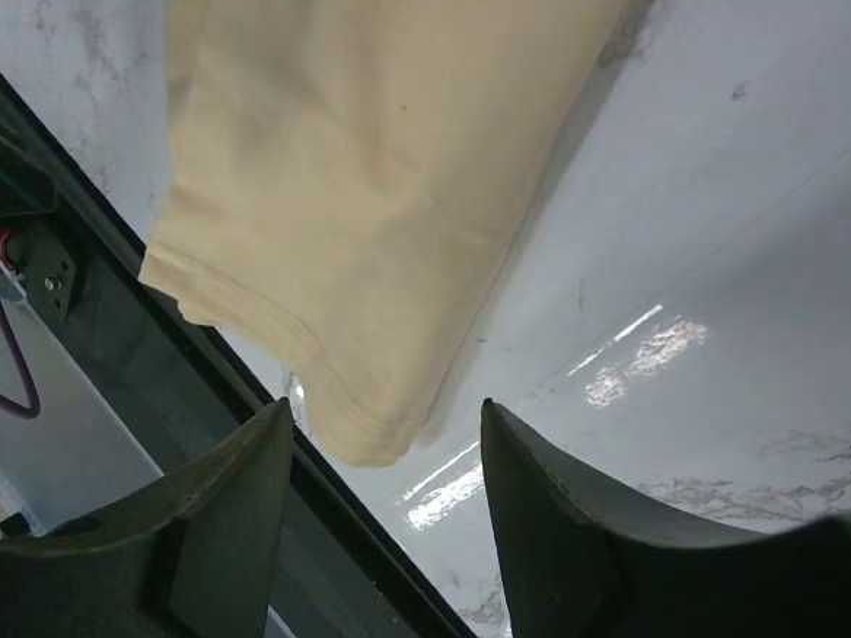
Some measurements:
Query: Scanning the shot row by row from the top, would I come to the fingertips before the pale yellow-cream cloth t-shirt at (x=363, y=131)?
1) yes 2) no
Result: 2)
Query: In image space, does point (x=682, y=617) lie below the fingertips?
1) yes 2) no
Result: 1)
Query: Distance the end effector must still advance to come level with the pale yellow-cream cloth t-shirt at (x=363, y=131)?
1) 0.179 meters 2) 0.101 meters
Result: 2)
